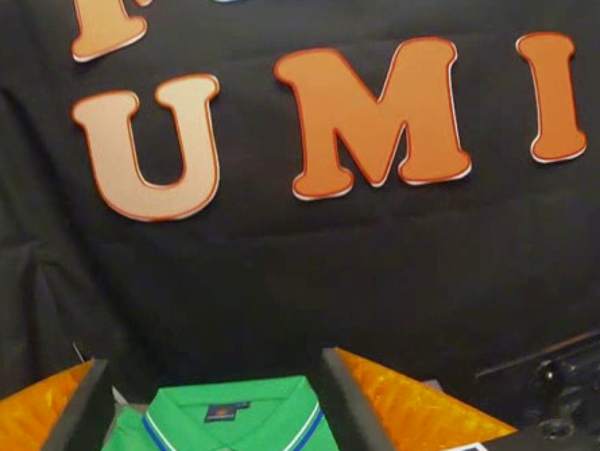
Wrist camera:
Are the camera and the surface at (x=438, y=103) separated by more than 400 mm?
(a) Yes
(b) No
a
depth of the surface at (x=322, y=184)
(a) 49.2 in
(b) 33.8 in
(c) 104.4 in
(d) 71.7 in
b
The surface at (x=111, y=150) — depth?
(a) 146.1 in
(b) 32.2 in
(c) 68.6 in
b
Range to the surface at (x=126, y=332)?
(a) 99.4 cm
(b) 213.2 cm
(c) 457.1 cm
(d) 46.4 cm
a
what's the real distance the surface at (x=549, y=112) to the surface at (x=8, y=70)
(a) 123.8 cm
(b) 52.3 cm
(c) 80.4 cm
a
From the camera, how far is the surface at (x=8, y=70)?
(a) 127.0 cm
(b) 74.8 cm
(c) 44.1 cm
b
